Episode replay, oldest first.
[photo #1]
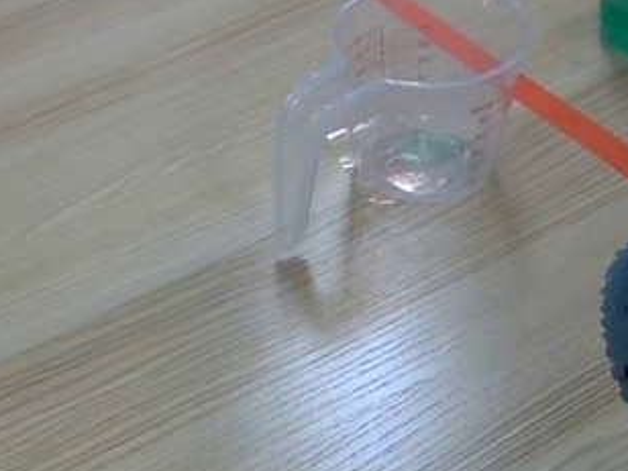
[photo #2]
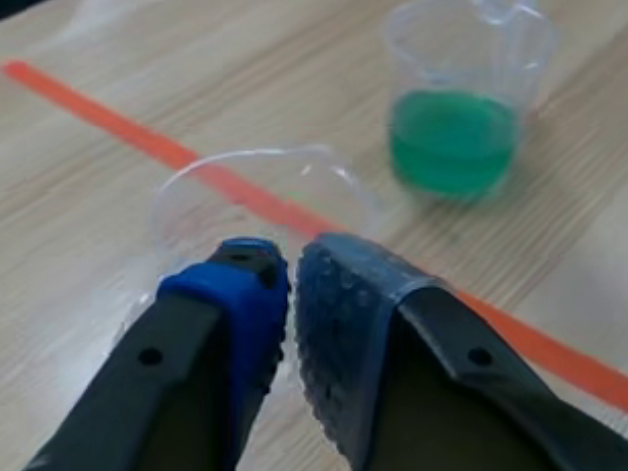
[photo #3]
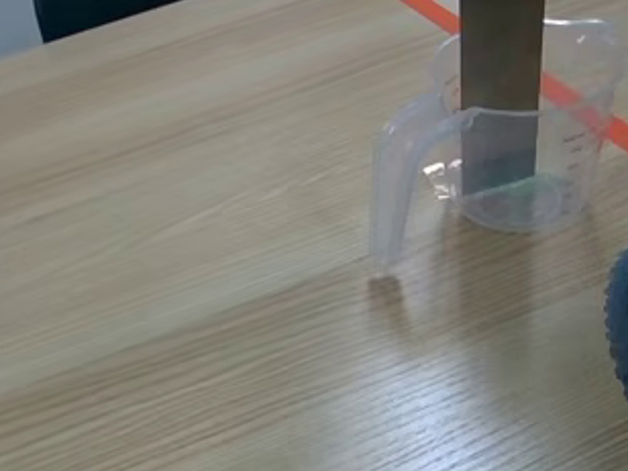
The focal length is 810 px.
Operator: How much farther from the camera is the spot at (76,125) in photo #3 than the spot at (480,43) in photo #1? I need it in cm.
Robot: 16.5 cm
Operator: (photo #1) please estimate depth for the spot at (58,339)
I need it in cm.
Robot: 37.7 cm
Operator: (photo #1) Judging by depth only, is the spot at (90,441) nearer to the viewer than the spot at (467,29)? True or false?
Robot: True
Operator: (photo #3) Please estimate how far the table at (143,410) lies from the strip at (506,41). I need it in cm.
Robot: 24.8 cm
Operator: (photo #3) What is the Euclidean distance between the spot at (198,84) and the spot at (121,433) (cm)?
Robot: 31.5 cm
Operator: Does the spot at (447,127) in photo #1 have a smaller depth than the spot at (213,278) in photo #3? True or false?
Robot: True
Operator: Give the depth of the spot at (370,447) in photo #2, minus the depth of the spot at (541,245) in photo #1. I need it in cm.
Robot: -30.5 cm
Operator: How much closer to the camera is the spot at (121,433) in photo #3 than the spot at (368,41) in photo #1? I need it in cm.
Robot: 5.9 cm
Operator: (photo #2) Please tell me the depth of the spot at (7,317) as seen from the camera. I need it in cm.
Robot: 39.1 cm
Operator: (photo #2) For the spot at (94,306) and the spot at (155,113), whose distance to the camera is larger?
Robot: The spot at (155,113)
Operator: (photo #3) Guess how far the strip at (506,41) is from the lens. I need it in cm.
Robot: 39.7 cm
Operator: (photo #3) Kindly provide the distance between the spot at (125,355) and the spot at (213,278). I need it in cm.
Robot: 6.7 cm
